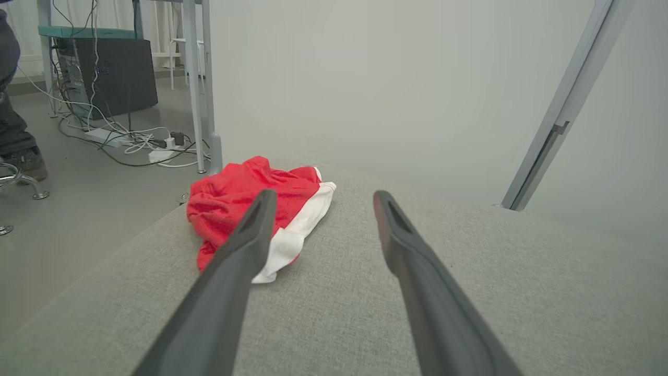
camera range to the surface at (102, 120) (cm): 151
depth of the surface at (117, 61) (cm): 149
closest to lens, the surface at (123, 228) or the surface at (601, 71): surface at (601, 71)
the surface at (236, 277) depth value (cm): 7
